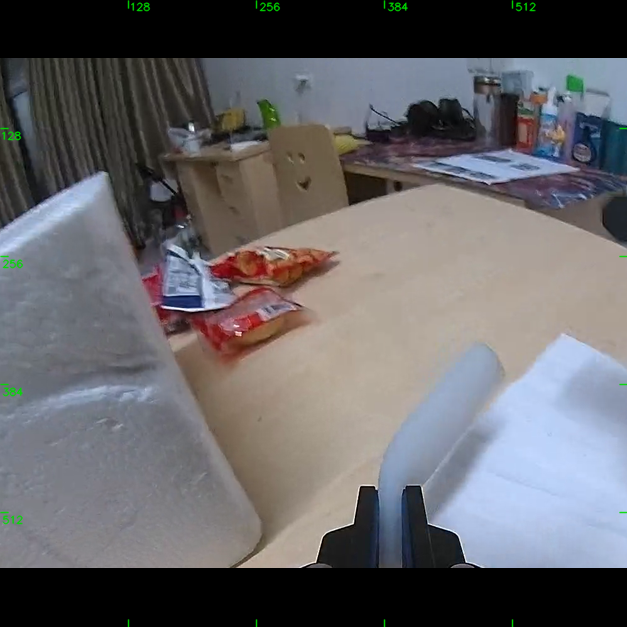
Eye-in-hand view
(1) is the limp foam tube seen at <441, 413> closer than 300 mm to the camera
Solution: Yes
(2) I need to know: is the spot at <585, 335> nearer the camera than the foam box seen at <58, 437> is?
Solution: No
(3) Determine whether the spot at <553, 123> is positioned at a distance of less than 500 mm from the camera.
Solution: No
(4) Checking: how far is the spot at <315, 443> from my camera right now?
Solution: 203 mm
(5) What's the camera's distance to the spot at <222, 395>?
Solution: 253 mm
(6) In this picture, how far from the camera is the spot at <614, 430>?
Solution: 163 mm
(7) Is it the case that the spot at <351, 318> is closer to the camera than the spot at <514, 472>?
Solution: No
